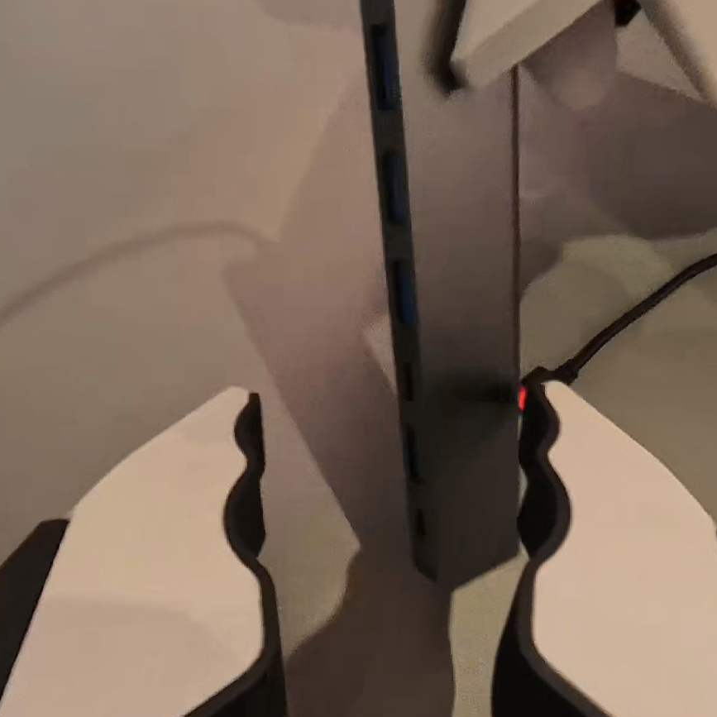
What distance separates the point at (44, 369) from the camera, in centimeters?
19 cm
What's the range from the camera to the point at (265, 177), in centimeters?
22 cm
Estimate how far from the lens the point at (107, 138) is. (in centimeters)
22 cm
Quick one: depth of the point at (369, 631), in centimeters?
16 cm
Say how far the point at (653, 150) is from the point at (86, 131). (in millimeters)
190 mm
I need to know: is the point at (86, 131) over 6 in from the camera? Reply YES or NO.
YES
